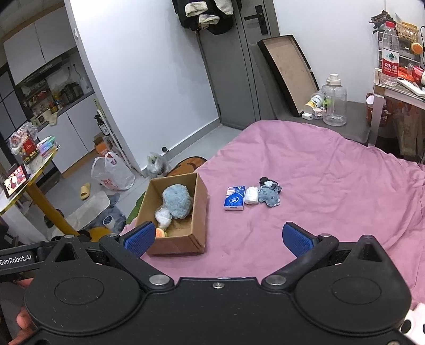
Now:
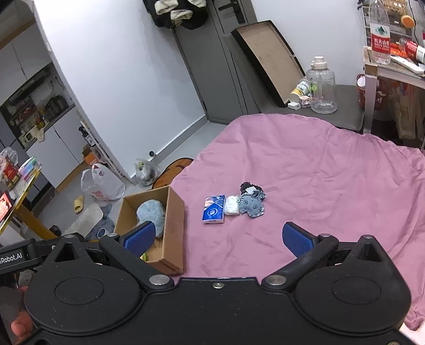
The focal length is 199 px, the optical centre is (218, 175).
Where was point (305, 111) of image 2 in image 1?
[317, 122]
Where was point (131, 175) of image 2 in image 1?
[142, 167]
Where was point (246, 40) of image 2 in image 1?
[270, 51]
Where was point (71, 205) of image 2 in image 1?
[76, 192]
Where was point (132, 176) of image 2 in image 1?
[143, 169]
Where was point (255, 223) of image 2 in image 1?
[272, 212]
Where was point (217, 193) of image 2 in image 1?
[238, 184]
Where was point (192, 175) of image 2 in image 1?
[213, 168]
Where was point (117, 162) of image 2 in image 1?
[130, 153]
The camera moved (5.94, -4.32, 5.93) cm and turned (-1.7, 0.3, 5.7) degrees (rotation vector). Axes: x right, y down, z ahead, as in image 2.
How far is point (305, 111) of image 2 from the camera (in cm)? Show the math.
Same point in image 1: (317, 122)
Lens distortion: too large to triangulate
Depth by eye ≈ 74.7 cm
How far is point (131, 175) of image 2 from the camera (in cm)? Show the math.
Same point in image 1: (142, 167)
Lens distortion: too large to triangulate
Depth by eye ≈ 147.9 cm
